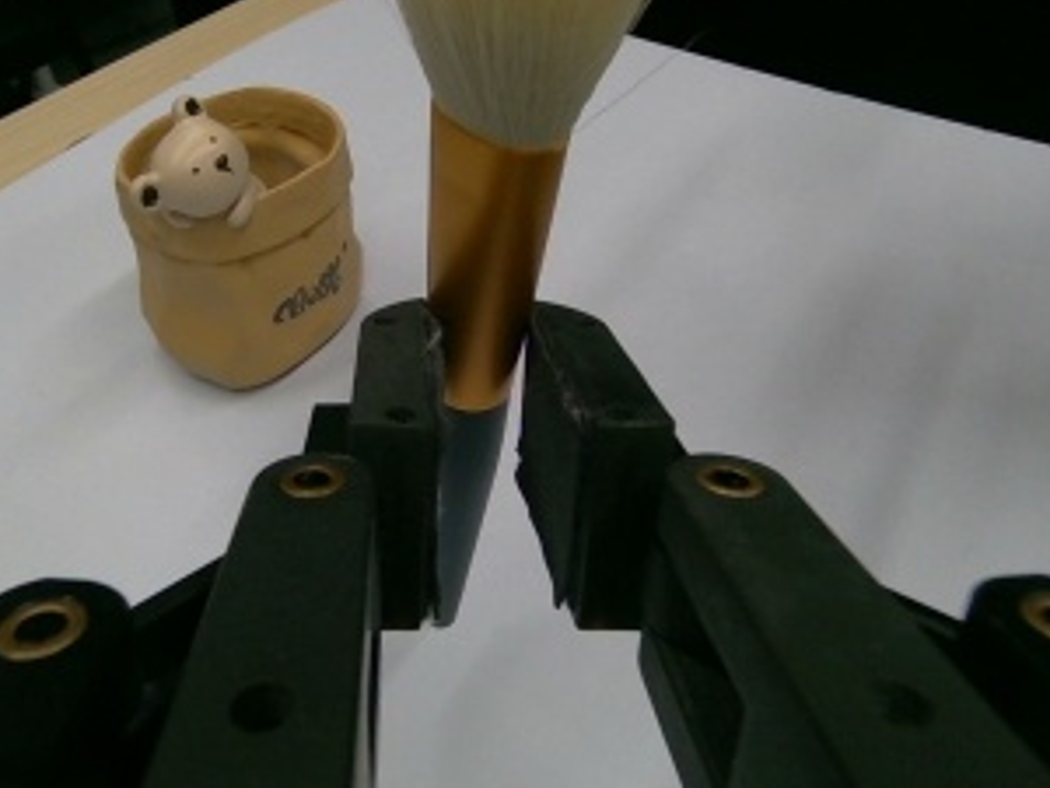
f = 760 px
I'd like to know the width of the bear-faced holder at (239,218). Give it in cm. ~7.2 cm
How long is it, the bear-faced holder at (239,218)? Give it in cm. ~10.2 cm
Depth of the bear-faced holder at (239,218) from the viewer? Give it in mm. ~224 mm
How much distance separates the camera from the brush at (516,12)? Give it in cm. ~7.3 cm
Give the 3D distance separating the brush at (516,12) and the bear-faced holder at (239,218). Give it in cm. ~16.4 cm
